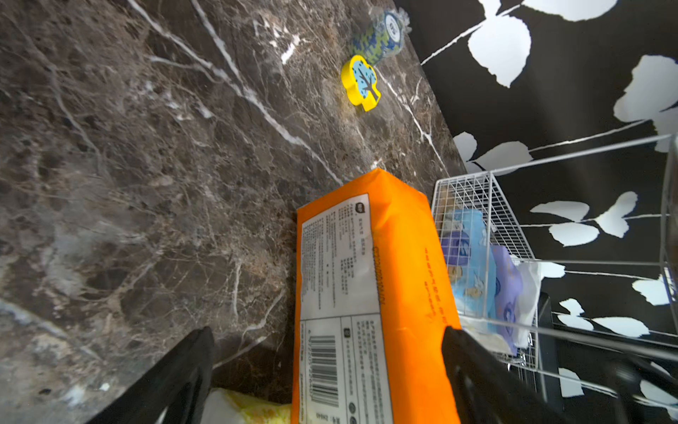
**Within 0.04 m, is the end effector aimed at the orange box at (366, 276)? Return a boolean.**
True

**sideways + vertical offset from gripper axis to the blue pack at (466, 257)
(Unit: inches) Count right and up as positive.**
7.0, -4.4

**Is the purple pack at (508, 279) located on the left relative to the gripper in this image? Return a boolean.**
False

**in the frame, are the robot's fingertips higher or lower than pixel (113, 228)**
Lower

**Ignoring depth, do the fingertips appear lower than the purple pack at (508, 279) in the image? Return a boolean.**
True

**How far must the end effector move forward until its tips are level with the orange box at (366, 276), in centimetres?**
4.8

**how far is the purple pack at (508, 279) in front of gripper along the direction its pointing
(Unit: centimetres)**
21.7

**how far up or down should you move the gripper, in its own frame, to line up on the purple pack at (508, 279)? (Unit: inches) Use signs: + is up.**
-6.8

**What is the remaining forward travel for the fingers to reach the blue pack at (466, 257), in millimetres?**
189

